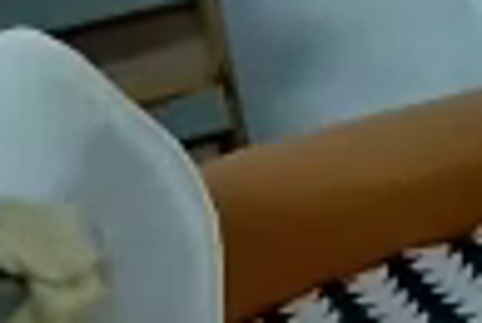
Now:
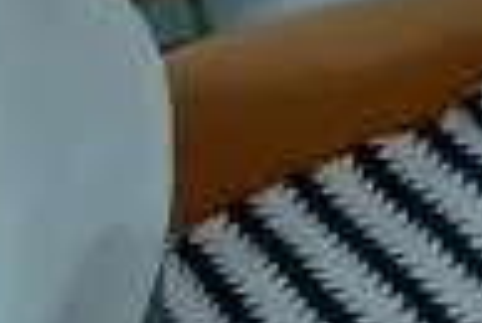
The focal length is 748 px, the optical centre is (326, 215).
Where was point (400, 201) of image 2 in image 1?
[433, 313]
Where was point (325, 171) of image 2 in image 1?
[360, 281]
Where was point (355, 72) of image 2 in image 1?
[391, 184]
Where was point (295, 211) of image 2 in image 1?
[330, 321]
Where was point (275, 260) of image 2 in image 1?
out of view
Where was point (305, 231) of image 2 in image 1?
out of view
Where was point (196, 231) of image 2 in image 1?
out of view
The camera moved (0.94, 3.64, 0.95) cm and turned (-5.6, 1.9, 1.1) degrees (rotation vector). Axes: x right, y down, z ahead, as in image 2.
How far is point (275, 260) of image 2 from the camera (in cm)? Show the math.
In image 1: out of view, so can't triangulate
Depth ≈ 67.4 cm
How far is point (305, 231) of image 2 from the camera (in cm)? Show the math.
In image 1: out of view, so can't triangulate
Depth ≈ 68.7 cm
